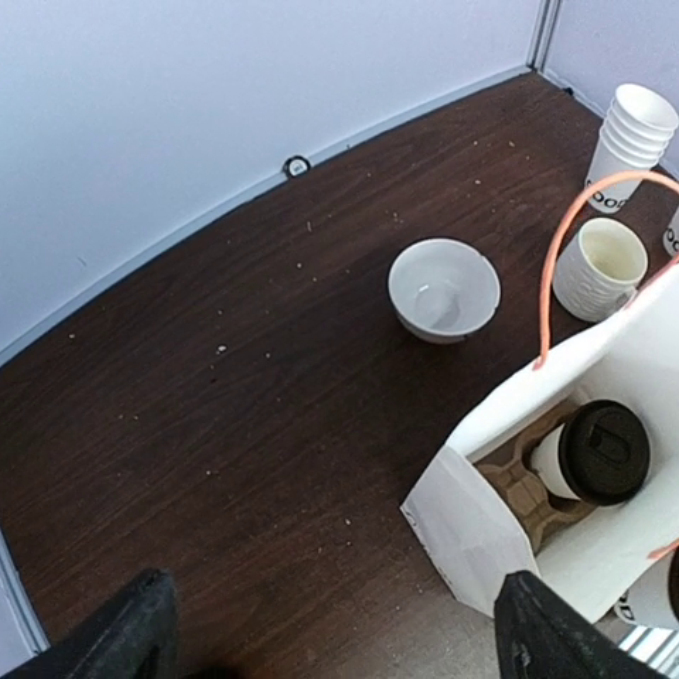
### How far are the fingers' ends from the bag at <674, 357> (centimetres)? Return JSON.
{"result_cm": 31.3}

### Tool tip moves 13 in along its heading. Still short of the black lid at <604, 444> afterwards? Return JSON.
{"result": false}

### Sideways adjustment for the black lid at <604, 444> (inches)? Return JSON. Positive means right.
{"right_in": 8.5}

